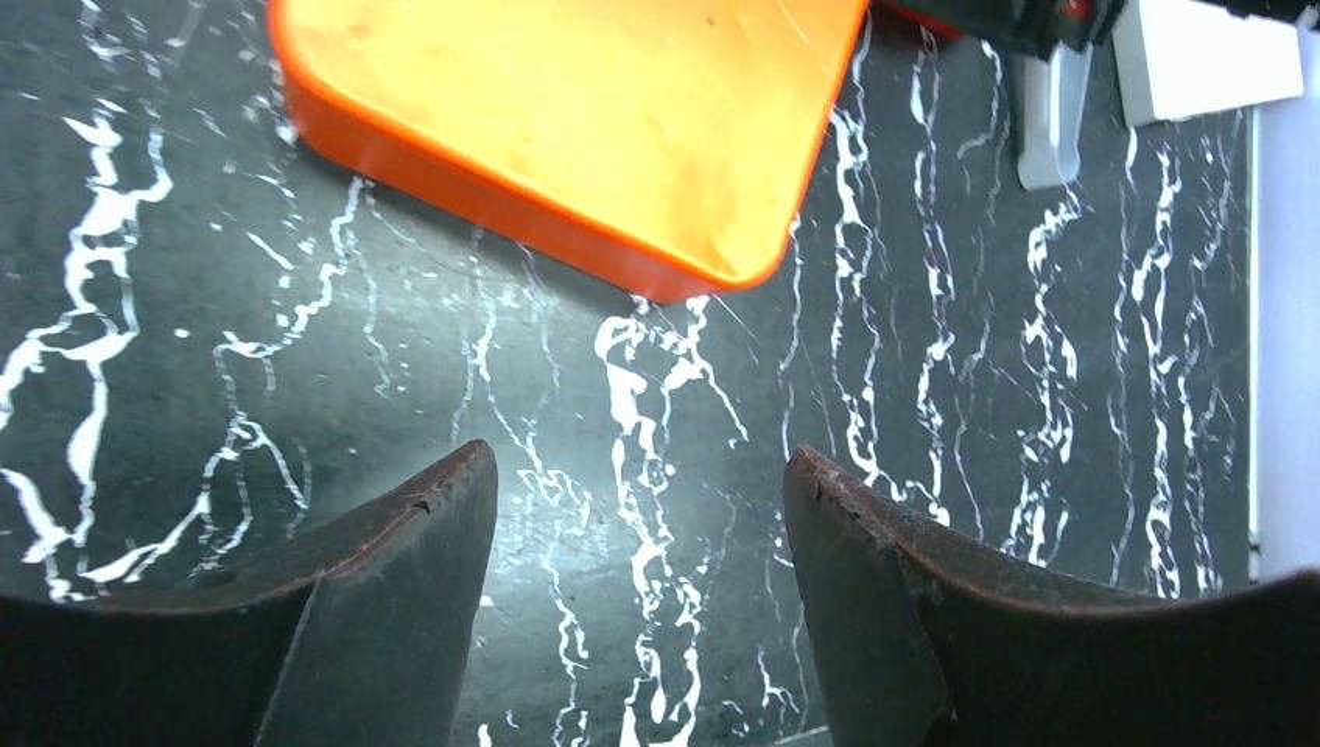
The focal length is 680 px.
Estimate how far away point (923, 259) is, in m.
0.376
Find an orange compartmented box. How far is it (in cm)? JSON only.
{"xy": [603, 125], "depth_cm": 22.5}
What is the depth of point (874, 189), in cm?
36.1
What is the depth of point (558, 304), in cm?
28.9
